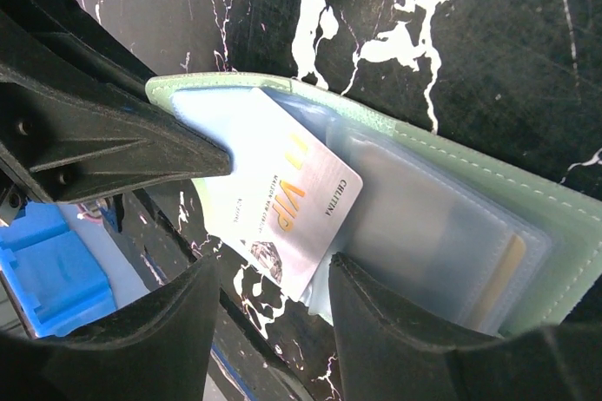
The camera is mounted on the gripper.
Q: Give me the range from the camera to the wallet. (in m) Digits only.
A: 0.103
Q: How far left or right should I steer the arm to line up with the wallet? (in m) Digits only. Use signs: + is right.
A: 0.056
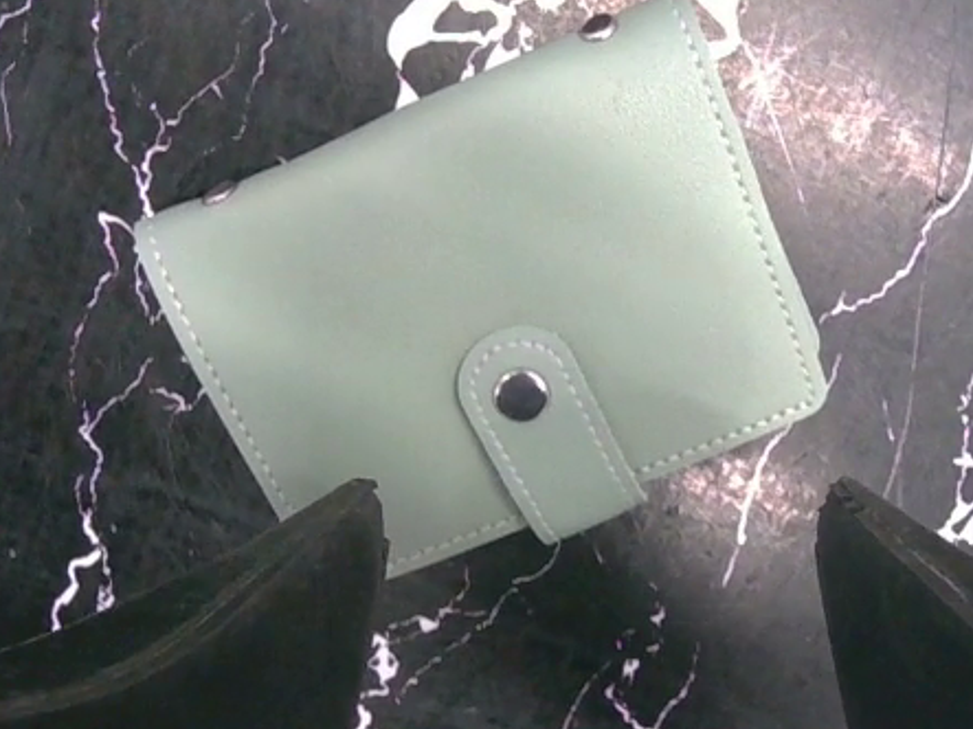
Q: Give me the range from the camera to the mint-green square stitched wallet. (in m) Digits only.
A: 0.175
Q: How far left or right should I steer the arm to line up with the mint-green square stitched wallet? (in m) Digits only. Count right as positive.
A: -0.020
